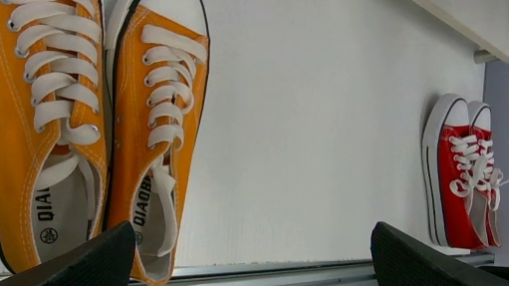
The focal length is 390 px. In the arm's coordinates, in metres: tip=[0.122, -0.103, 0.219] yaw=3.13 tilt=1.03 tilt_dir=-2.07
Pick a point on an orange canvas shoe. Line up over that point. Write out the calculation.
Orange canvas shoe: pixel (156, 46)
Spot straight below the gripper: (113, 211)
Gap right in the picture ~ 0.032 m
Gap up in the picture ~ 0.120 m
Picture right, in the arm's axes = (cos(yaw), sin(yaw)) = (cos(3.13), sin(3.13)) = (-1.000, 0.012)
Picture up, in the arm's axes = (-sin(yaw), cos(yaw)) = (-0.012, -1.000)
Move = gap right * picture right + gap up * picture up = 0.032 * (-1.000, 0.012) + 0.120 * (-0.012, -1.000) = (-0.033, -0.120) m
New position = tip + move = (0.122, -0.103) + (-0.033, -0.120) = (0.089, -0.223) m
Length of the move = sqrt((-0.033)**2 + (-0.120)**2) = 0.124 m
Lined up before the move (within 0.02 m)? 0.124 >= 0.02, so no
